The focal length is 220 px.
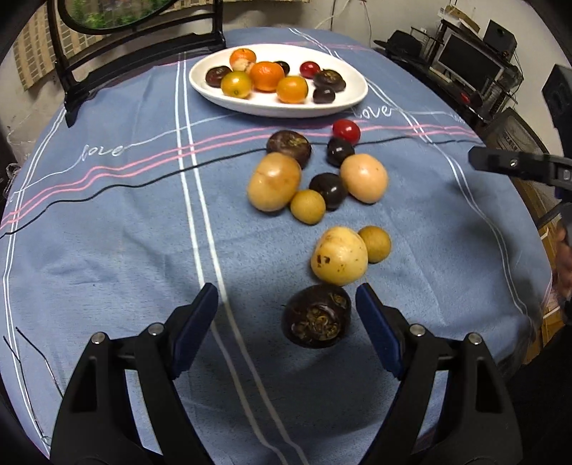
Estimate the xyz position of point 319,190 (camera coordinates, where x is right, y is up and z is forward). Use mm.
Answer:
(26, 29, 170)

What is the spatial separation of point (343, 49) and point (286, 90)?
13.13 inches

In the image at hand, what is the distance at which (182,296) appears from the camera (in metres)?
0.13

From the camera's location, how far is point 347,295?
0.13 meters

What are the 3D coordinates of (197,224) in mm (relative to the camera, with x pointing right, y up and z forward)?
(-70, 2, 165)

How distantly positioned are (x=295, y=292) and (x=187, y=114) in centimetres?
23.9

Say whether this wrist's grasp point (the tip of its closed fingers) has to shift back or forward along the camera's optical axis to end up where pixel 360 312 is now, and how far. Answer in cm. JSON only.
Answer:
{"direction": "back", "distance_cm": 2.7}

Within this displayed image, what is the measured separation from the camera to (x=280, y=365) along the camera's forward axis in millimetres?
119

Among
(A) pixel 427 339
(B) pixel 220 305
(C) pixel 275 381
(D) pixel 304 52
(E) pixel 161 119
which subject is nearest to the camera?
(A) pixel 427 339

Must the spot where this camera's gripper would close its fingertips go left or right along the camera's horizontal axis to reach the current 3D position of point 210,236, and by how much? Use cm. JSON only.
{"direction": "left", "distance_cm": 5.7}

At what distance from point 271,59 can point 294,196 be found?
31.6 centimetres

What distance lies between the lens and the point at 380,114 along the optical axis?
0.27 m

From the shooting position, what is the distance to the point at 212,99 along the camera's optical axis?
0.21m

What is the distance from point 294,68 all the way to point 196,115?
0.659 ft

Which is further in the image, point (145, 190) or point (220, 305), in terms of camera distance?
point (145, 190)

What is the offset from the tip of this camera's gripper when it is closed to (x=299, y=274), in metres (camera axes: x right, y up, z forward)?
(0.010, 0.001, 0.022)

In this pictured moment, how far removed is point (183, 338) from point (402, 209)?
20.2 cm

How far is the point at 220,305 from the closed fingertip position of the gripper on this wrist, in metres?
0.05

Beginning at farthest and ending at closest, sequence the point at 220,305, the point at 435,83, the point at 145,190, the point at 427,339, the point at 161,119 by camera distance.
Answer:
1. the point at 435,83
2. the point at 161,119
3. the point at 145,190
4. the point at 220,305
5. the point at 427,339

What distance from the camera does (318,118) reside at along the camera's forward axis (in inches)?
9.52

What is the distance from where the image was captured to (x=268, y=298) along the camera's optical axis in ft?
0.46

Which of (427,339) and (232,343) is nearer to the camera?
(427,339)

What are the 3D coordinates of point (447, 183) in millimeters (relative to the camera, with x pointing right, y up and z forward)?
(200, 54, 215)

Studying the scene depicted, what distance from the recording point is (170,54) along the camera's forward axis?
0.980 ft

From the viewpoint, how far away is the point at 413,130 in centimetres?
25.7

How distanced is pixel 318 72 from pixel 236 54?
13.5 cm

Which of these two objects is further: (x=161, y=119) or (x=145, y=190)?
(x=161, y=119)
